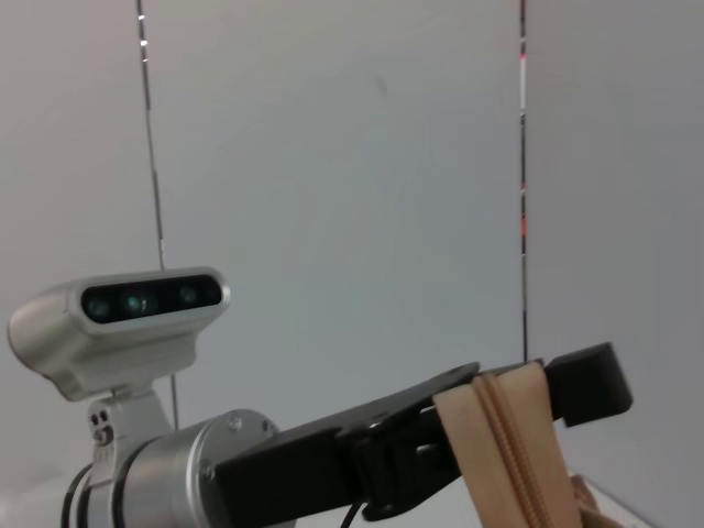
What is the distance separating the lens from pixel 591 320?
70.0 centimetres

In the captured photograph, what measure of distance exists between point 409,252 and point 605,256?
0.205m

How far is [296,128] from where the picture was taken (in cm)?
69.3

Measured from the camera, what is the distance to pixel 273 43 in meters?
0.674

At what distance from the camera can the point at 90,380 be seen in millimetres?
213

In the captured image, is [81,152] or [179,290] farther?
[81,152]

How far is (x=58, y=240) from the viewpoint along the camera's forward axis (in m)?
0.642

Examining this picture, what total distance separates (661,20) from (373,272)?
1.203 ft

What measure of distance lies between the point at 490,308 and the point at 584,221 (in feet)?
0.509

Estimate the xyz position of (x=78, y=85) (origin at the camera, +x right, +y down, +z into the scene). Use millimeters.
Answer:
(-262, -169, 628)

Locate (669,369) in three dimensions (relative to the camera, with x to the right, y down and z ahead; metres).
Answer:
(0.283, 0.095, 0.614)

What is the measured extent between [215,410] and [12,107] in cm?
35.4

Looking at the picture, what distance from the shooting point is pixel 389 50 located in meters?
0.709

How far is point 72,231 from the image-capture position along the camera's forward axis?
64.4 cm

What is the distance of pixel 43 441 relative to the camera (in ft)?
2.178

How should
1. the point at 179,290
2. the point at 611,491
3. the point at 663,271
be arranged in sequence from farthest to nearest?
the point at 611,491 → the point at 663,271 → the point at 179,290

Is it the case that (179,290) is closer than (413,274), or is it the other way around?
(179,290)

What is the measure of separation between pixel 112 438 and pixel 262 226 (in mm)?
495

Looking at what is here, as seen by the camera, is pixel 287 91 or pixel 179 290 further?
pixel 287 91

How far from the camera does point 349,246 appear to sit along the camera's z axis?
727 millimetres

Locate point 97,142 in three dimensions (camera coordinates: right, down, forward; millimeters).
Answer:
(-250, -117, 640)

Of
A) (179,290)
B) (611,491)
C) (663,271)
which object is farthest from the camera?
(611,491)

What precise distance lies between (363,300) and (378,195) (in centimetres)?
11.9
